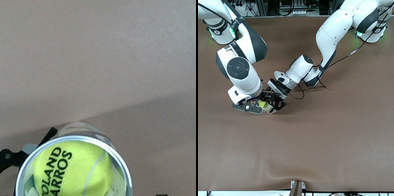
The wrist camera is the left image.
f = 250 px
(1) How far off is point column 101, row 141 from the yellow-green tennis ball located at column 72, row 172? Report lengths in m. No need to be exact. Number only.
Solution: 0.03
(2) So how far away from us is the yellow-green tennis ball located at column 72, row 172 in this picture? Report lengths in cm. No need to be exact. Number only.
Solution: 18
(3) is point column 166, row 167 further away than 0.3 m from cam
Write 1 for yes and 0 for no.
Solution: 1
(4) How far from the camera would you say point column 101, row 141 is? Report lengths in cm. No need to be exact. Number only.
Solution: 17
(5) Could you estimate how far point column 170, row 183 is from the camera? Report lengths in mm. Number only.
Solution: 378
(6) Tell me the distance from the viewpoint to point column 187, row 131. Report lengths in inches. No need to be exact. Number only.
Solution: 15
